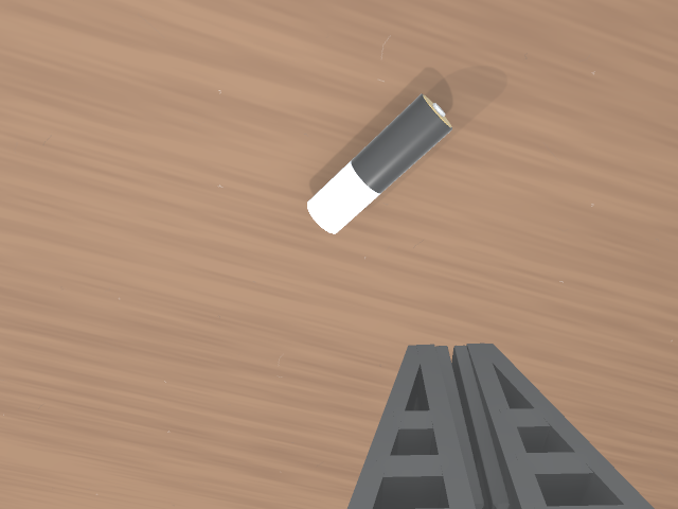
* **camera depth of the battery at pixel (379, 163):** 21 cm
* **distance camera to the point at (73, 77):** 21 cm
* **the point at (119, 66) distance from lens:** 21 cm
